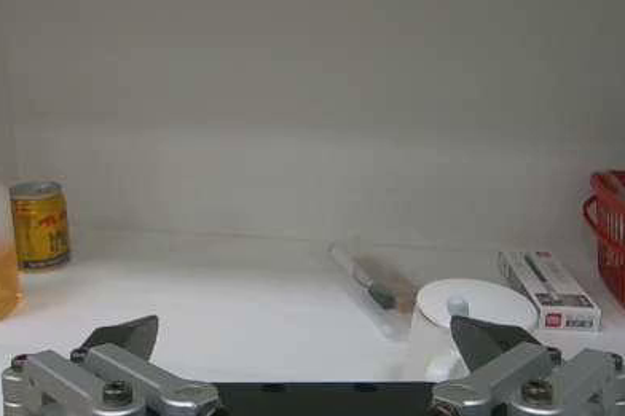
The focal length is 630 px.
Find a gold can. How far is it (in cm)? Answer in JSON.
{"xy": [39, 200], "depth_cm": 69.1}
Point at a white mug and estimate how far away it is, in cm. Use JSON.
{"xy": [432, 359], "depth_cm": 42.6}
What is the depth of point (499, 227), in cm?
76.9
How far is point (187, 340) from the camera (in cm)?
58.1
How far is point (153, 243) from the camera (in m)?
0.798
